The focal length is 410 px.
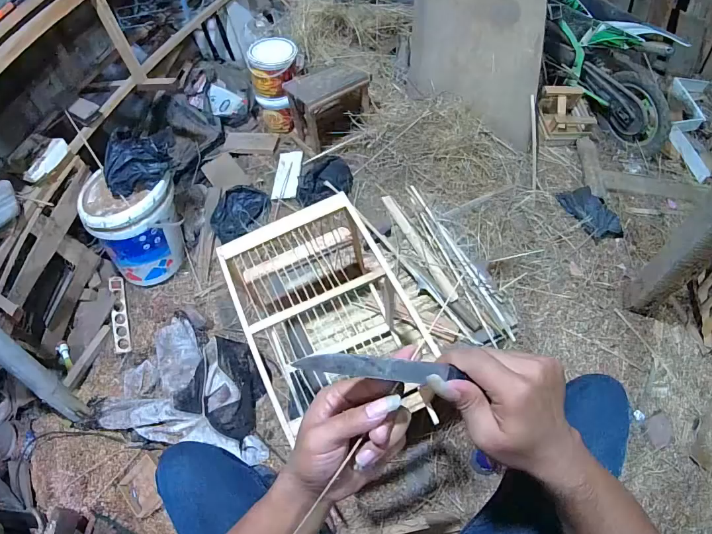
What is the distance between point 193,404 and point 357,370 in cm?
86.5

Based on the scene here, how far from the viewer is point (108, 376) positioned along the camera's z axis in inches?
42.06

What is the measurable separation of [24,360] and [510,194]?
5.160ft

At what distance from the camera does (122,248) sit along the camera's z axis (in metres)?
1.104

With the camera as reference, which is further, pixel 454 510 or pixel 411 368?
pixel 454 510

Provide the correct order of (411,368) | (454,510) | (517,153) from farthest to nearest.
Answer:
(517,153), (454,510), (411,368)

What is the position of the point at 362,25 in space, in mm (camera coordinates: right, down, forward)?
(44, -1147, 1692)

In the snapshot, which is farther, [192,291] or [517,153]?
[517,153]

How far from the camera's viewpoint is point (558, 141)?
4.709ft

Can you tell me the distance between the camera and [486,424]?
0.899 ft

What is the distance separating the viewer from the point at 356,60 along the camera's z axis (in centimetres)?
167.8

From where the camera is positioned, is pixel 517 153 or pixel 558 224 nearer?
pixel 558 224

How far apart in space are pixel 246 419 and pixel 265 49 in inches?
49.85

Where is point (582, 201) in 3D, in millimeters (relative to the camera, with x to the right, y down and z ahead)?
(791, -233, 1257)

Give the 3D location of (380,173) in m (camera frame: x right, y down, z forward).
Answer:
(0.086, -0.324, 1.400)

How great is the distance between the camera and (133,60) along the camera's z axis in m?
1.132

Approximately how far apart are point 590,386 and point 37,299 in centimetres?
166.9

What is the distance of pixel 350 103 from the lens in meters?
1.493

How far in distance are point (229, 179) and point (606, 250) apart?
4.353ft

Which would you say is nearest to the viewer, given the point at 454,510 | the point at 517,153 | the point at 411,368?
the point at 411,368

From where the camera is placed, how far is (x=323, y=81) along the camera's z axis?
1316 millimetres

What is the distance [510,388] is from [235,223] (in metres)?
1.169

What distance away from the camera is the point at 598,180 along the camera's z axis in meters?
1.230
